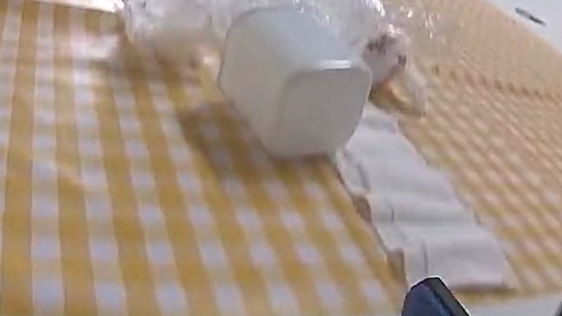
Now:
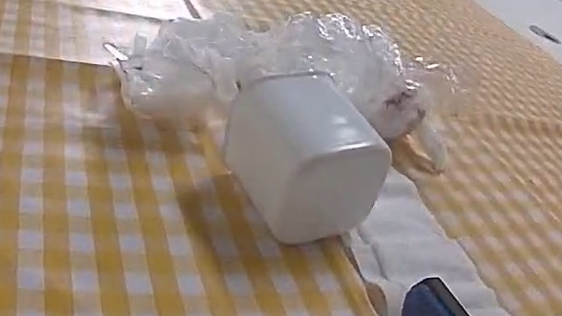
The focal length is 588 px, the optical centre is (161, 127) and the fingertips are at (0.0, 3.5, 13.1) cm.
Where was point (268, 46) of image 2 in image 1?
out of view
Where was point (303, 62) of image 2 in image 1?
[292, 2]
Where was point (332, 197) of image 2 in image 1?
[318, 115]
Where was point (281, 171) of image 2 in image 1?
[272, 88]
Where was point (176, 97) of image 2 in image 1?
[176, 31]
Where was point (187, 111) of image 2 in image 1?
[185, 46]
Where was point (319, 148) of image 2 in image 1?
[305, 64]
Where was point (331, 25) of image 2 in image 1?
out of view
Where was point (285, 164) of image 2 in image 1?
[275, 80]
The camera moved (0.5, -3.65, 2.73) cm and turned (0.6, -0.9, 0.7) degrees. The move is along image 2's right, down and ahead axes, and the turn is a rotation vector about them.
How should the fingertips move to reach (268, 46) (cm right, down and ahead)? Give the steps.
Same point in image 1: out of view, so can't triangulate
Depth by eye: about 33.3 cm
Right of the camera: about 6.2 cm
Down from the camera: about -4.7 cm
Offset = (right, down, depth) - fingertips = (6.2, -4.7, 33.3) - (0.0, 3.5, 13.1) = (6.2, -8.2, 20.2) cm
Is that point where the fingertips would close? no
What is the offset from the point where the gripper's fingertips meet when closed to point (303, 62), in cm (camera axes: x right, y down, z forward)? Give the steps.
Same point in image 1: (292, 2)
Lens distortion: small
With the camera's turn undone = (292, 2) rotated by (-0.6, 0.9, -0.7) degrees = (300, 6)
Disparity in y = 6 - 62 = -56 px
Pixels from centre = 6 - 127 = -121 px
Depth = (focal length * move down - pixels from centre * move ahead) / disparity = (588 * (-3.65) - (-121) * 2.73) / (-56) = (-2146.2 - (-330.33)) / (-56) = -1815.87 / (-56) = 32.4 cm
Right of the camera: about 8.1 cm
Down from the camera: about -3.7 cm
Offset = (right, down, depth) - fingertips = (8.1, -3.7, 32.4) - (0.0, 3.5, 13.1) = (8.1, -7.2, 19.3) cm
Is that point where the fingertips would close? no
